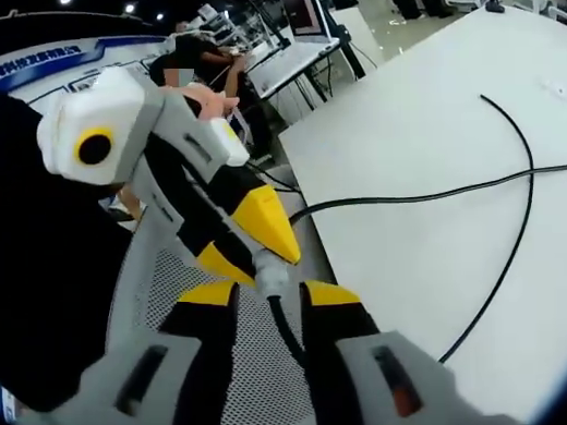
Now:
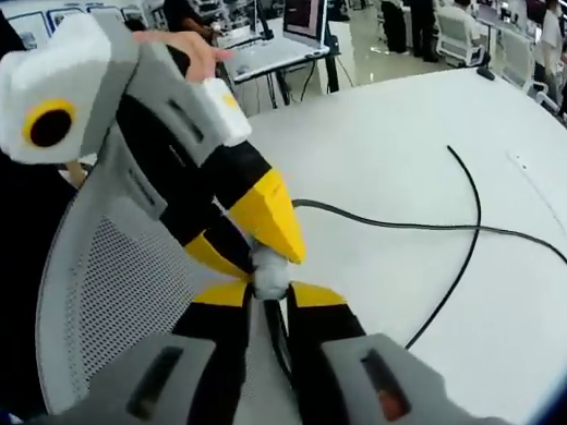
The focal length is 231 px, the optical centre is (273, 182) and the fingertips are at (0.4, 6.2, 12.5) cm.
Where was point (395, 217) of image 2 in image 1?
[444, 186]
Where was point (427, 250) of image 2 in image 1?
[485, 210]
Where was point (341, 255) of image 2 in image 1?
[396, 241]
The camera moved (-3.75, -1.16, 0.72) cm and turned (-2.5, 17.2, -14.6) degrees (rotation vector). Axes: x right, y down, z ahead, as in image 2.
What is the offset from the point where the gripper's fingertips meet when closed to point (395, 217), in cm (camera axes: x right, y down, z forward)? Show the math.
In image 1: (444, 186)
Lens distortion: too large to triangulate
Estimated depth ≈ 31.3 cm
Right of the camera ≈ 18.5 cm
Down from the camera ≈ 5.3 cm
From the fingertips = (right, down, depth) − fingertips = (18.5, 5.3, 31.3) − (0.4, 6.2, 12.5) = (18.1, -0.9, 18.8) cm
Would closing now pinch that exact spot? no
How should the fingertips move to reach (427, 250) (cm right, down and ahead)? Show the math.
In image 1: (485, 210)
Lens distortion: too large to triangulate
Estimated depth ≈ 26.0 cm
Right of the camera ≈ 21.6 cm
Down from the camera ≈ 9.5 cm
From the fingertips = (right, down, depth) − fingertips = (21.6, 9.5, 26.0) − (0.4, 6.2, 12.5) = (21.2, 3.3, 13.5) cm
Would closing now pinch that exact spot? no
